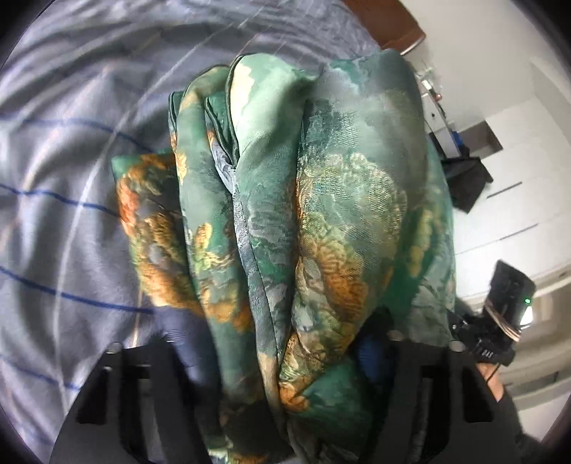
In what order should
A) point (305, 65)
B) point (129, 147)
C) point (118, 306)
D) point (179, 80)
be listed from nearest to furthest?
point (118, 306)
point (129, 147)
point (179, 80)
point (305, 65)

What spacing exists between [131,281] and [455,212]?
258.5 centimetres

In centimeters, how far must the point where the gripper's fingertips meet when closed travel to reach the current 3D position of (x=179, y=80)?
20.0

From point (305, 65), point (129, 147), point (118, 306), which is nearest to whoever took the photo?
point (118, 306)

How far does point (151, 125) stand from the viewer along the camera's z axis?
0.402 feet

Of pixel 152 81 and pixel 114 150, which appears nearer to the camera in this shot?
pixel 114 150

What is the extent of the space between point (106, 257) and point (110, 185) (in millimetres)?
44

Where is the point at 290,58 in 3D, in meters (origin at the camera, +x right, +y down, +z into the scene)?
(0.012, -0.317, 0.298)

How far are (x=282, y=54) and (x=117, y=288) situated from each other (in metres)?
0.402

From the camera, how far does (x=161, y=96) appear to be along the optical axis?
0.432 ft

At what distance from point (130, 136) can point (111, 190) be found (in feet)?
0.138

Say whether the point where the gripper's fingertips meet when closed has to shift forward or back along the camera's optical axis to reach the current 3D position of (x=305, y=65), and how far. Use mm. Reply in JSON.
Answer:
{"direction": "forward", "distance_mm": 194}

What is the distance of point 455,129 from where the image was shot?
1.788 m

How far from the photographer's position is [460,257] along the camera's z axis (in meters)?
1.712

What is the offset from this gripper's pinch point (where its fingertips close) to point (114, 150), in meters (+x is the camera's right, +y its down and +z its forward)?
(-0.108, -0.090, -0.028)

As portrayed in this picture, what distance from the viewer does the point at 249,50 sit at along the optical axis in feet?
0.748

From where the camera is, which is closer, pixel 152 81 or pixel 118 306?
pixel 118 306

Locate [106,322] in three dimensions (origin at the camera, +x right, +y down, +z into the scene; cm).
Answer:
(-9.1, 4.4, 7.9)

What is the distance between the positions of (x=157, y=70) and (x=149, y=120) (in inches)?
2.72

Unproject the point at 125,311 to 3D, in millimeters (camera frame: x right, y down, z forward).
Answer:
(-82, 39, 88)

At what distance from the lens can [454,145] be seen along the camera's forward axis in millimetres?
1495

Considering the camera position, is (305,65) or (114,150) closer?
(114,150)

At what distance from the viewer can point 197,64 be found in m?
0.165

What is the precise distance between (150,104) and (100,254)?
11.7cm

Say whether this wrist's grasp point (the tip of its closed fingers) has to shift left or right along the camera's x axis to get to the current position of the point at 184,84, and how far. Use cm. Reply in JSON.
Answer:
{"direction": "left", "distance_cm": 8.9}

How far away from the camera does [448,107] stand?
1542mm

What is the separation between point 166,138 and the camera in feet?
0.424
